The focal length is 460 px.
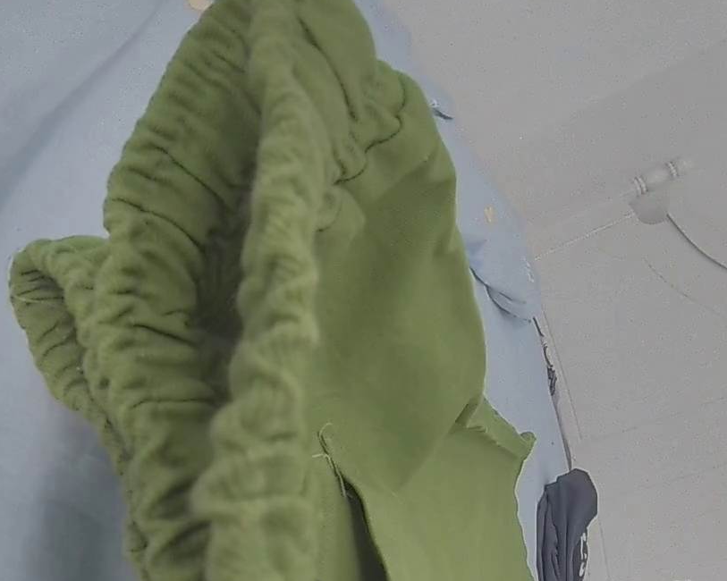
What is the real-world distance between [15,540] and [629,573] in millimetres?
1053

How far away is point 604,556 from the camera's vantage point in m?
0.83

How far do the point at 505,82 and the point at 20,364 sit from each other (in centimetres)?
178.0

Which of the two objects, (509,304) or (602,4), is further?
(602,4)

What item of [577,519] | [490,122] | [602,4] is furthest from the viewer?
[490,122]

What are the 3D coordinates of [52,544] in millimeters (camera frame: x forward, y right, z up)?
(84, -72, -62)

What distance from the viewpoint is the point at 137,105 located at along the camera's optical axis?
0.18 metres

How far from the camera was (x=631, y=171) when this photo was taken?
1383mm

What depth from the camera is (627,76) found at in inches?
62.47

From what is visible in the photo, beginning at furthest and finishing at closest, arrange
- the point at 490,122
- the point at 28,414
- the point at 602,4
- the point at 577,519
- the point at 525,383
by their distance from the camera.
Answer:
the point at 490,122 > the point at 602,4 > the point at 525,383 > the point at 577,519 > the point at 28,414

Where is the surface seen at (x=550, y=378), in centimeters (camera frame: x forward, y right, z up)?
(105.8, 43.5, -19.3)

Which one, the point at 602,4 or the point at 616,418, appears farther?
the point at 602,4

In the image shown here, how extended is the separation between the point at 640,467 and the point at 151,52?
1083mm

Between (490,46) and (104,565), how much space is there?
68.26 inches

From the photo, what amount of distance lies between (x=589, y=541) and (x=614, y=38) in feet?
5.07

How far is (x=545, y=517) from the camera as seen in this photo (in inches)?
22.96

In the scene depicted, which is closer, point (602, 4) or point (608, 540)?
point (608, 540)

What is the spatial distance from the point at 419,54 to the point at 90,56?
1.52 meters

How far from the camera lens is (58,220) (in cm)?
12.5

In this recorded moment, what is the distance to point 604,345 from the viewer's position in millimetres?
1090

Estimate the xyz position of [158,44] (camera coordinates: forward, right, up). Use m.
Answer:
(0.223, -0.105, 0.139)

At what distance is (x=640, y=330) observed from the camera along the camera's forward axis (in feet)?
3.46

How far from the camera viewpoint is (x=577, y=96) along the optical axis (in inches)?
64.80
